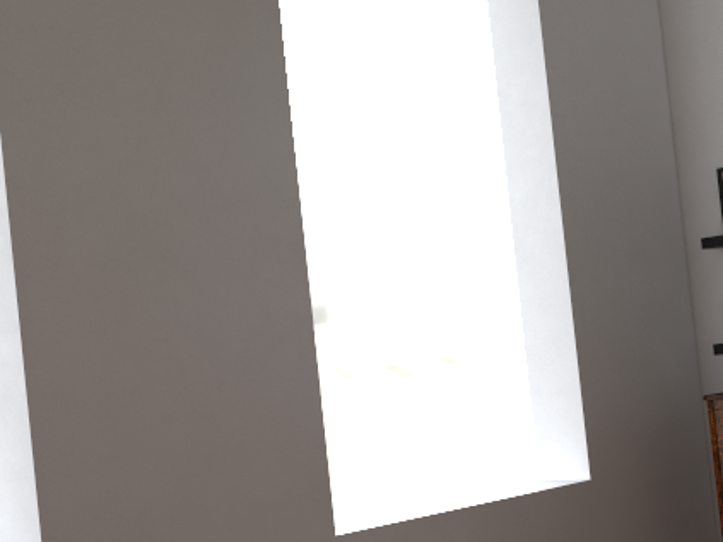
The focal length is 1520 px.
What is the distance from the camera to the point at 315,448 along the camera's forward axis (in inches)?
223

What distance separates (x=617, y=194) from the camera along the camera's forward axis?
7281 millimetres

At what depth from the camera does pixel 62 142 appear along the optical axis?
5.04 m

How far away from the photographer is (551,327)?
22.9 ft

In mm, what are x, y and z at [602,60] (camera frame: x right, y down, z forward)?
(1165, -1014, 7319)

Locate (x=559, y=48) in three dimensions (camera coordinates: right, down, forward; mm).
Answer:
(926, -1035, 7080)

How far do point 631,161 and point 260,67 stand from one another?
2.40 metres

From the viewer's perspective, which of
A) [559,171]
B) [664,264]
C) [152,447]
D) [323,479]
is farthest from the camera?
[664,264]

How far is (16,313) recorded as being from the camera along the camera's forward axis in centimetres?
485

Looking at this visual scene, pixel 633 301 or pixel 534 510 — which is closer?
pixel 534 510

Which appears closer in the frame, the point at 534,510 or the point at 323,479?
the point at 323,479

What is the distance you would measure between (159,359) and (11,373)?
0.54 metres

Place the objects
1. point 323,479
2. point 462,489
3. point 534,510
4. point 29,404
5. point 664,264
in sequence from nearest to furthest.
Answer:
point 29,404
point 323,479
point 534,510
point 664,264
point 462,489

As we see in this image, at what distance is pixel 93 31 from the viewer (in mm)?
5185

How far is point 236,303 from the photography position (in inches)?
216

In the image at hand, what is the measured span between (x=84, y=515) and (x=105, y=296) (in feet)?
2.38

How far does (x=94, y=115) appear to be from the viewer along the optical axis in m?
5.15

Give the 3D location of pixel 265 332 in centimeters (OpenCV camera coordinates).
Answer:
(-35, 23, 557)

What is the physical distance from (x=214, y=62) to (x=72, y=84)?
64 cm

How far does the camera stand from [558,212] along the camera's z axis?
6.95 meters

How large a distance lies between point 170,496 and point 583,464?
7.86ft

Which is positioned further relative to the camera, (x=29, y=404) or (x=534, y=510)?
(x=534, y=510)

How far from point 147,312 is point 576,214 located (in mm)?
2546
